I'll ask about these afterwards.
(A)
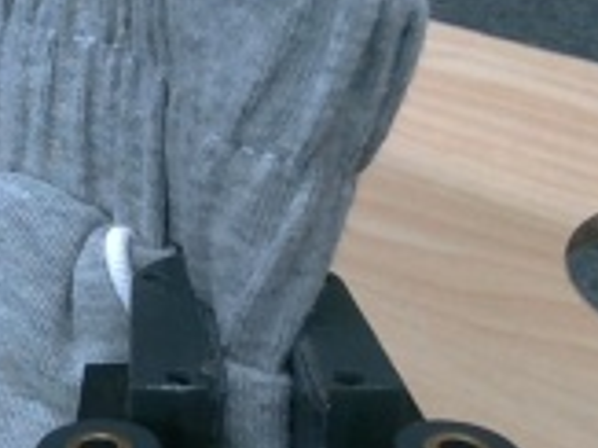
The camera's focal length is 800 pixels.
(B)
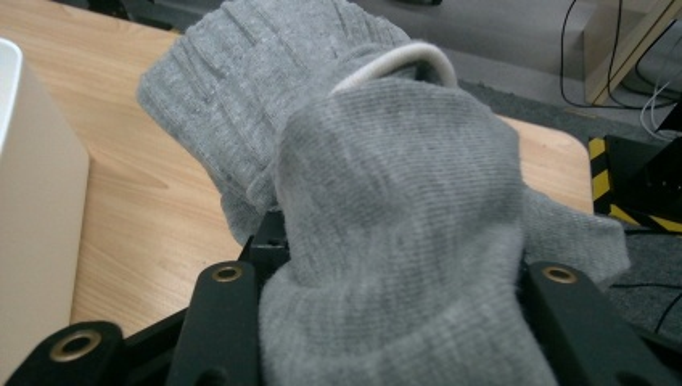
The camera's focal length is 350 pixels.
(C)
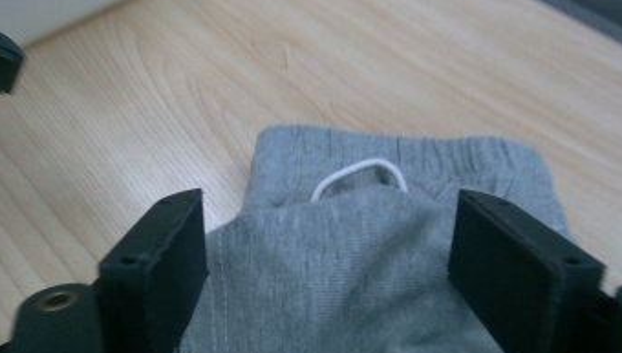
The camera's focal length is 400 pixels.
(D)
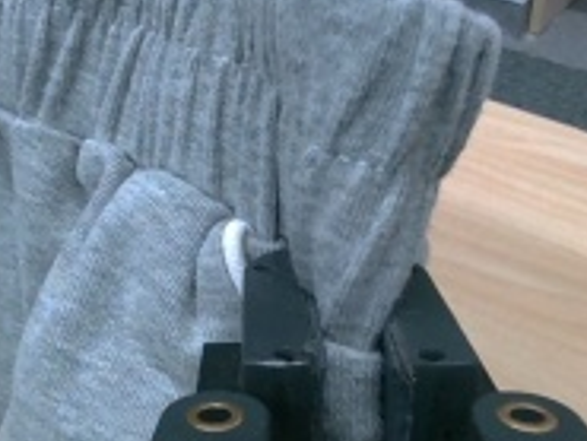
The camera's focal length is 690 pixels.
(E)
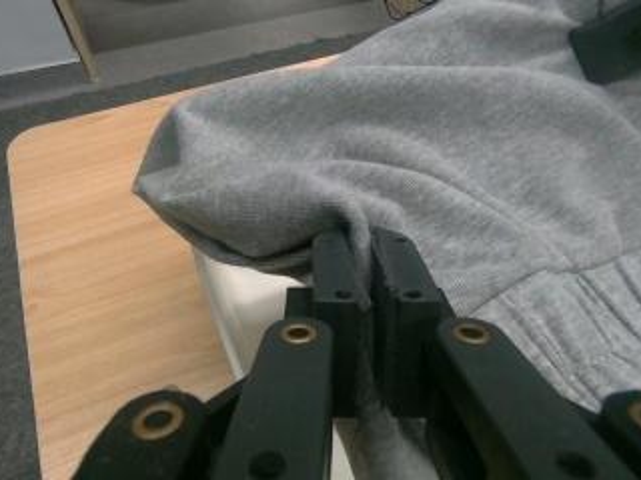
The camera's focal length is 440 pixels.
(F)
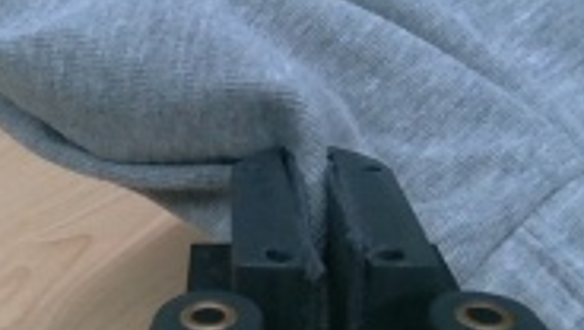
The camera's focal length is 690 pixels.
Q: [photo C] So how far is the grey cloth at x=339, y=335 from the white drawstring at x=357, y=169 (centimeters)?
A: Somewhere around 7.4 cm.
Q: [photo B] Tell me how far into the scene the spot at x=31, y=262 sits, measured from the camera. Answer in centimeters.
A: It's 17.6 cm away.
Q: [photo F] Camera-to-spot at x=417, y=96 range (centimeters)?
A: Around 12.7 cm.
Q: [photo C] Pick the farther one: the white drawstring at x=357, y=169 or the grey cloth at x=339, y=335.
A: Probably the white drawstring.
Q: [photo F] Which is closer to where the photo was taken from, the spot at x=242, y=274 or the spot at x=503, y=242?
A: The nearer one is the spot at x=242, y=274.
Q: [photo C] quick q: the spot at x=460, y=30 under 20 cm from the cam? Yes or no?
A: no
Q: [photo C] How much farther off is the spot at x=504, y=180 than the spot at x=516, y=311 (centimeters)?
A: Approximately 9.6 cm.
